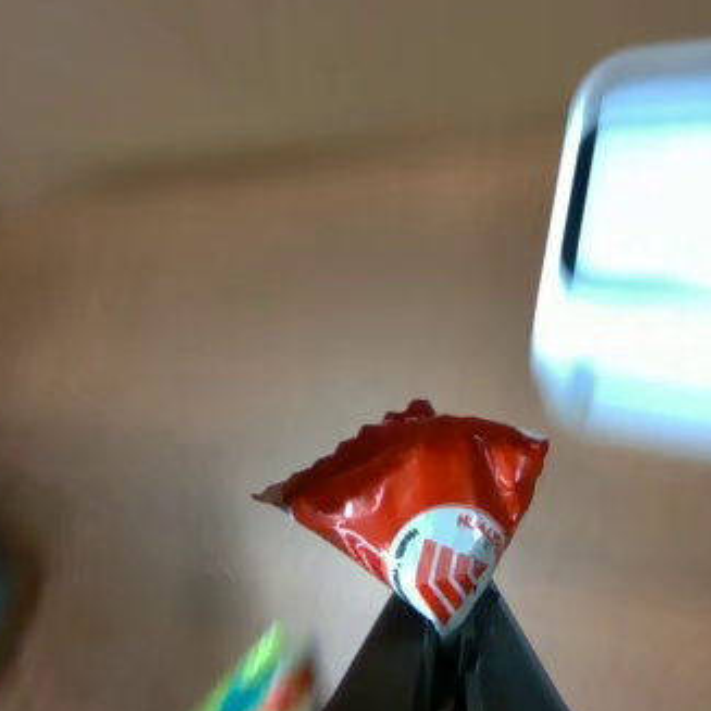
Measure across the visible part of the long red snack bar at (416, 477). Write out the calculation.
Physical size ≈ 2.1 cm
Endpoints: (357, 560), (459, 418)
Size in pixels = sqrt((459 - 357)^2 + (560 - 418)^2) = 175 px
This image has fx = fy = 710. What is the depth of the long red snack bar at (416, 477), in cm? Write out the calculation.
Depth = focal length * physical size / size in pixels = 710 * 2.1 / 175 = 8.5 cm
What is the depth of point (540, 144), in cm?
40.8
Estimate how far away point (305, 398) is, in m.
0.387
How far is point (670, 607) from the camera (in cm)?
26.3
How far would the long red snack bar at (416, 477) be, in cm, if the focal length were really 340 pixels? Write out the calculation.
Depth = focal length * physical size / size in pixels = 340 * 2.1 / 175 = 4.1 cm
